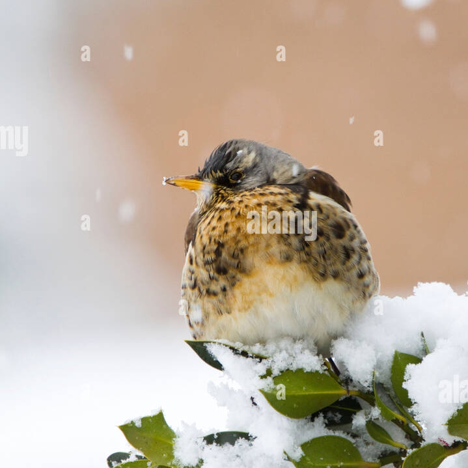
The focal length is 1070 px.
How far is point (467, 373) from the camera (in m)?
0.560
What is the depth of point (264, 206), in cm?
84.8
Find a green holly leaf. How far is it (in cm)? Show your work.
Position in the image: (329, 462)
Edge pixels: (294, 465), (378, 464)
Apparent size = √((378 − 294)² + (465 − 464)²) = 84 px
Physical size ≈ 4.5 cm
Depth = focal length × physical size ÷ apparent size = 1070 × 4.5 ÷ 84 = 57.3 cm
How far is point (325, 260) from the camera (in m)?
0.787
